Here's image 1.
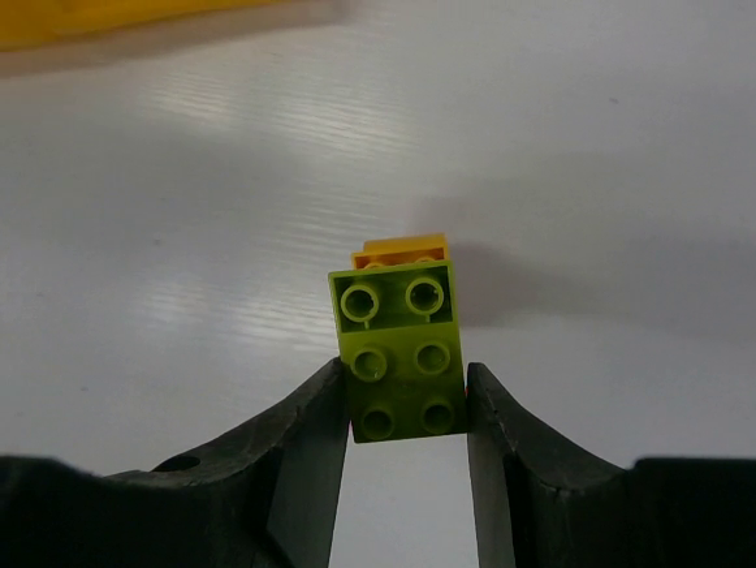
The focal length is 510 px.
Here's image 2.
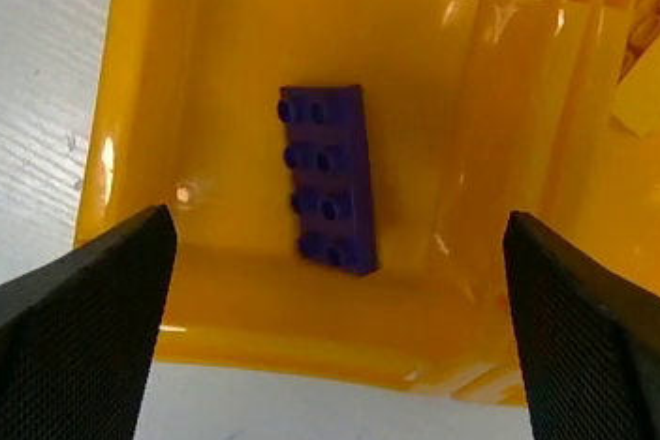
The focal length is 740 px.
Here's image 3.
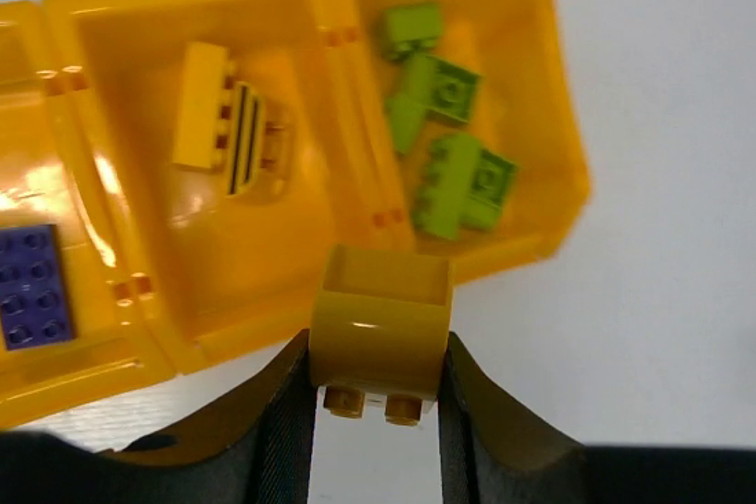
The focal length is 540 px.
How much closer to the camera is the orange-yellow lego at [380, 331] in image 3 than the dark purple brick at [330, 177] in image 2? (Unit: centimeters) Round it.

12 cm

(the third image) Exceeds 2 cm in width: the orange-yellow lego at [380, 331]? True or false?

True

